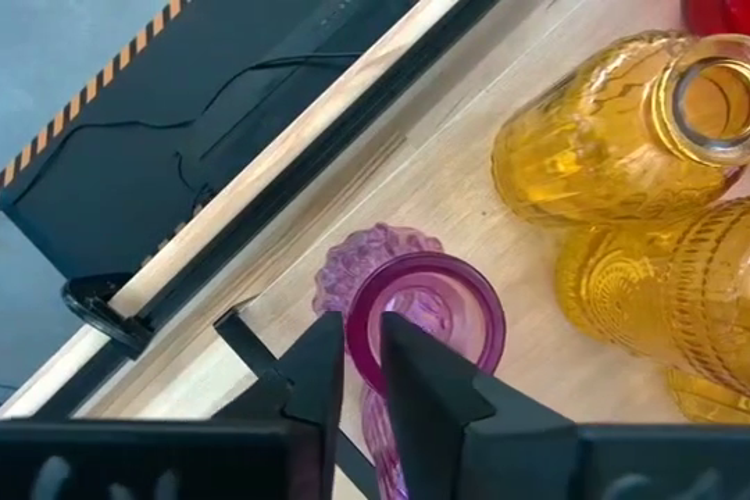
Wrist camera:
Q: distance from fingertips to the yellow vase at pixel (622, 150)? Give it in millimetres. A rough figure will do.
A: ~99 mm.
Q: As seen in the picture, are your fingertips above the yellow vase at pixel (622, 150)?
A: No.
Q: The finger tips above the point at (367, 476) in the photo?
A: Yes.
